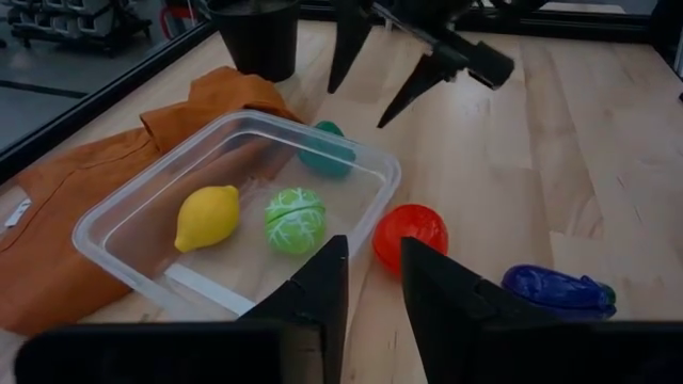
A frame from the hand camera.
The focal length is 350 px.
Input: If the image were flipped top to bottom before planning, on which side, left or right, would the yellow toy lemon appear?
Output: left
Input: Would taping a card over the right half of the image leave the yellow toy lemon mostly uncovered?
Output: yes
